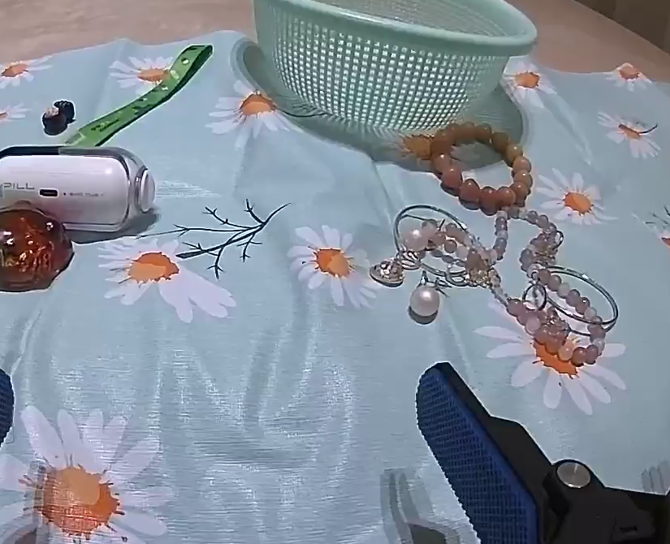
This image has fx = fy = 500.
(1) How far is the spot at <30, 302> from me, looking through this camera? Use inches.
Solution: 7 inches or so.
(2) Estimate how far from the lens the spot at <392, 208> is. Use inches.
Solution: Around 10 inches.
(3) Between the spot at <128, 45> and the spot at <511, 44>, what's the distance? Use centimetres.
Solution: Estimated: 28 centimetres.
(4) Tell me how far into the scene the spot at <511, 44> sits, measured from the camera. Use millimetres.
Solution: Somewhere near 247 millimetres.
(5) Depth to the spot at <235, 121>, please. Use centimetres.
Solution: Around 28 centimetres.
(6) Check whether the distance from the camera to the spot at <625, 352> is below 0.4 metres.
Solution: yes
